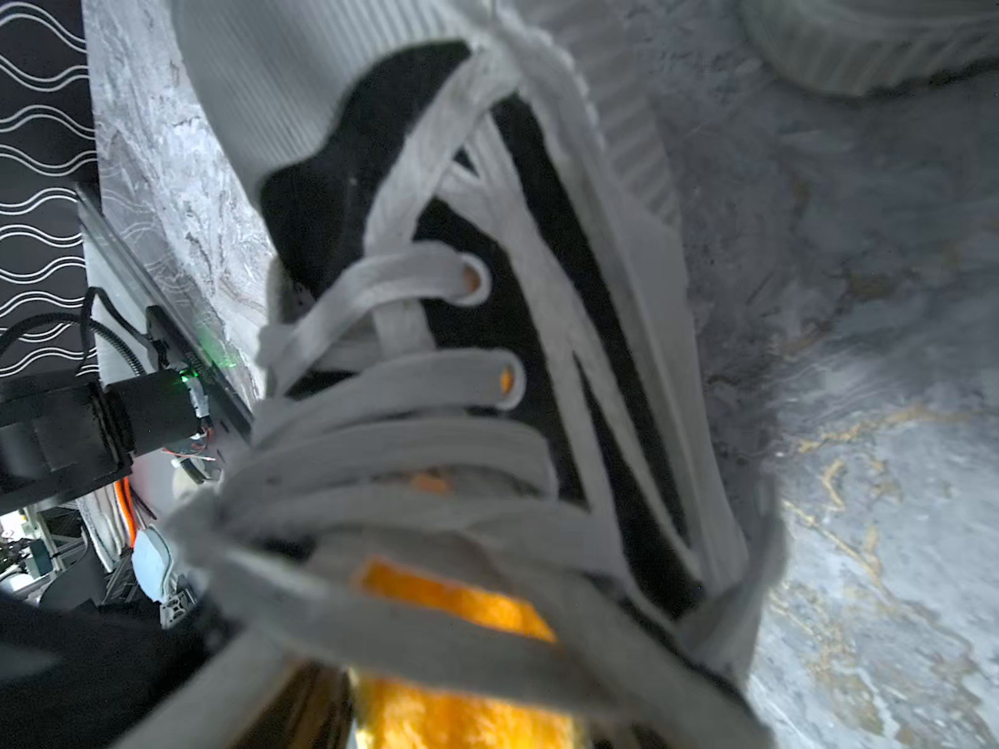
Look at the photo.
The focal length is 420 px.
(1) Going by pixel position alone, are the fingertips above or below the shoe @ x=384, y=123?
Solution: Below
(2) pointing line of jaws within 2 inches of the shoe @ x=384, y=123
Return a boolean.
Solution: False
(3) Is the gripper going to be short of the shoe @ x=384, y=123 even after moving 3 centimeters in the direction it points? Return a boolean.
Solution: False
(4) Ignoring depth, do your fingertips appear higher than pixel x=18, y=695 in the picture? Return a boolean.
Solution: True
